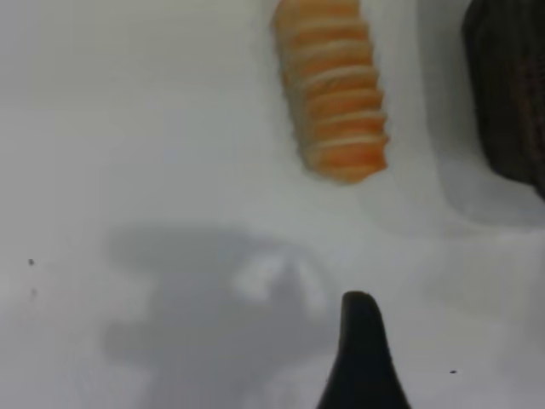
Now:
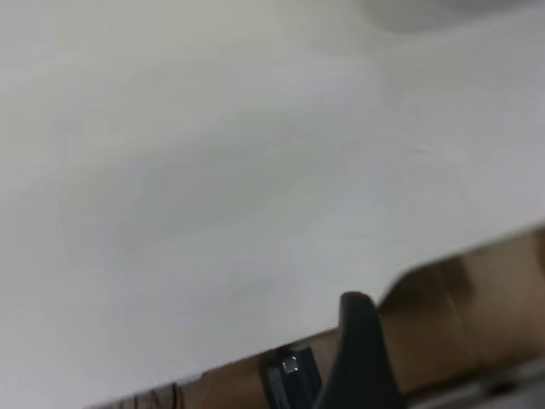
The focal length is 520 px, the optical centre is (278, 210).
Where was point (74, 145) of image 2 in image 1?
[43, 297]
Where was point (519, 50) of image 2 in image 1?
out of view
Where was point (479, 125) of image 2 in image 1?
[517, 352]
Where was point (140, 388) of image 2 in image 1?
out of view
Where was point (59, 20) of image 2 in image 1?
[47, 119]
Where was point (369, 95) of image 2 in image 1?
[405, 291]
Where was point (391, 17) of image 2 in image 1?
[449, 197]
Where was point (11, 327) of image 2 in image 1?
out of view
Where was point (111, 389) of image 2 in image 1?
out of view
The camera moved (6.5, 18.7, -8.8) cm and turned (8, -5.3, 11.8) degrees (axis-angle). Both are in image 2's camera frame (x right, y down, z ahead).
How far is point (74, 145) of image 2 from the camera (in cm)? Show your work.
Match in image 1: (43, 297)
Lens distortion: small
Without the rotation = (43, 297) rotated by (-8, 5.3, -11.8) degrees = (120, 411)
Shift in y = 411 - 145 = 266 px
Pixels from centre = 411 - 210 = 201 px
Depth = (focal length × move down - pixels from centre × move ahead) / shift = (520 × 18.7 - 201 × (-8.8)) / 266 = (9724 - (-1768.8)) / 266 = 11492.8 / 266 = 43.2 cm
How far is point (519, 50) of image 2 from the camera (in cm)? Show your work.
Match in image 1: out of view, so can't triangulate
Depth by eye ≈ 46.2 cm
